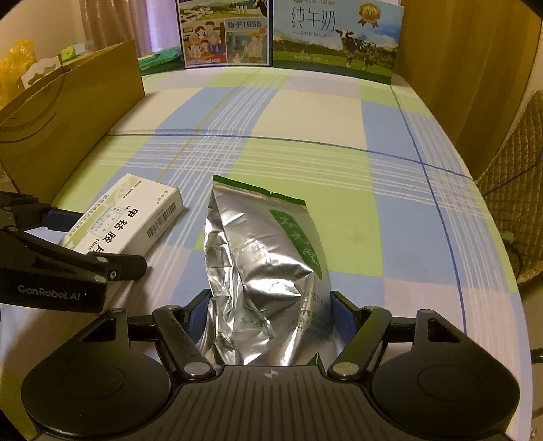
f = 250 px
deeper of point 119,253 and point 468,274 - Point 468,274
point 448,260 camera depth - 18.5 centimeters
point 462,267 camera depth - 18.0 centimeters
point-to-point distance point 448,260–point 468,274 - 2.6 centimeters
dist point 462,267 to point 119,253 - 27.7 centimeters
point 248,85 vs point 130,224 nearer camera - Point 130,224
